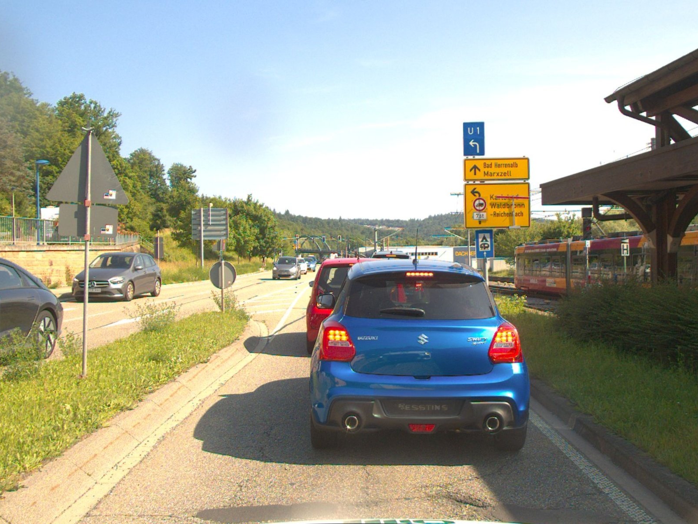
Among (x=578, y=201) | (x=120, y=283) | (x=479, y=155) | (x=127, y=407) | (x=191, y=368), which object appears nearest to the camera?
(x=127, y=407)

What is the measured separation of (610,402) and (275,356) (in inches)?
222

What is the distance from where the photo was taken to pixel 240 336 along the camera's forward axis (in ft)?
39.0

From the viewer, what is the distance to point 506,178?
19169 millimetres

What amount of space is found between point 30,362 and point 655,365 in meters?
7.22

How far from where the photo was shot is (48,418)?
18.6 ft

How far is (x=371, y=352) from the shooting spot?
5251 mm

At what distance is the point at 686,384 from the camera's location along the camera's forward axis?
284 inches

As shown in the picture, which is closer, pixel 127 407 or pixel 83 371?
pixel 127 407

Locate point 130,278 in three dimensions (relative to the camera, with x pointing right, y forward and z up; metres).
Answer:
(-7.19, 23.31, -0.53)

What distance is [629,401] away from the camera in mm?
6641

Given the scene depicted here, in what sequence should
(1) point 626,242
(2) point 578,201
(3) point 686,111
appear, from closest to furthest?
(3) point 686,111 → (2) point 578,201 → (1) point 626,242

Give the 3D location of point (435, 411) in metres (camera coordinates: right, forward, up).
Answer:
(0.63, 5.12, -1.03)

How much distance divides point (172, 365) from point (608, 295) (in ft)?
21.9

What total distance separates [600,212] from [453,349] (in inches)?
382

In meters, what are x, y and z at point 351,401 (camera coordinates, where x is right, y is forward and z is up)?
(0.02, 5.19, -0.97)

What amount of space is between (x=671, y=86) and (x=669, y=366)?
6.18 m

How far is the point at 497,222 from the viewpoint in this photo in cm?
1914

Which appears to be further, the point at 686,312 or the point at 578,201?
the point at 578,201

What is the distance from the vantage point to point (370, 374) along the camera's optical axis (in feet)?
17.3

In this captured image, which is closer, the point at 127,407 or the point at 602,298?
the point at 127,407

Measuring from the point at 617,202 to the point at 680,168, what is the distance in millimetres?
3456

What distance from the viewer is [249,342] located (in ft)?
38.7
